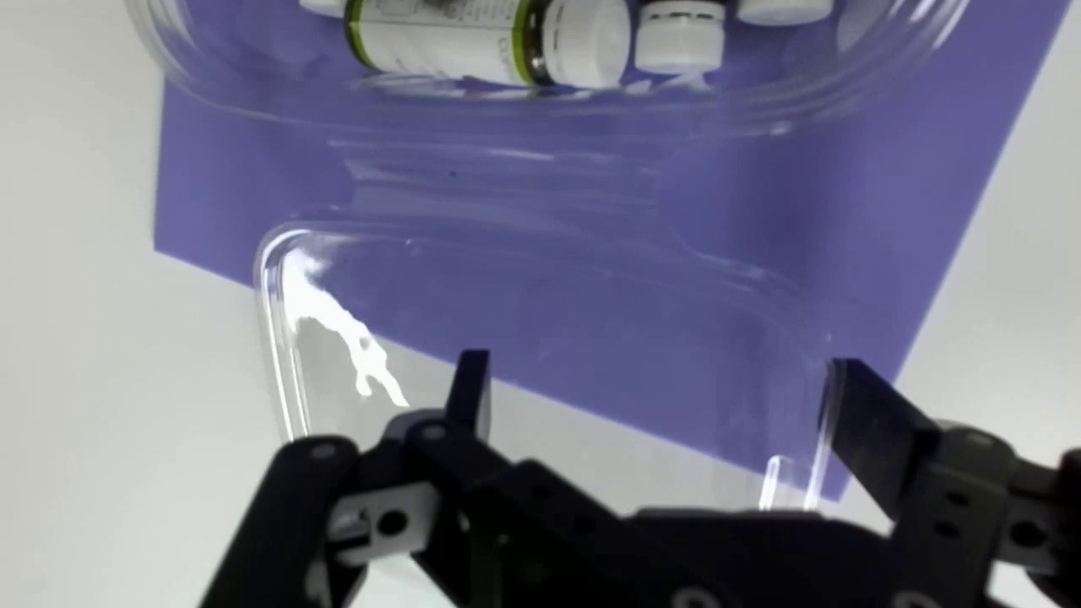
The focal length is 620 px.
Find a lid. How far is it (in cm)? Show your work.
Position in the image: (681, 30)
Edge pixels: (637, 37), (723, 37)
Span in the image = 723 - 637 = 86 px
True span ≈ 2.2 cm
Distance from the camera = focal length * true span / span in the image = 620 * 2.2 / 86 = 15.9 cm
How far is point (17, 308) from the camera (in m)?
0.292
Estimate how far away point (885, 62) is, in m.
0.159
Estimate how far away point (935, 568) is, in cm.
7.5
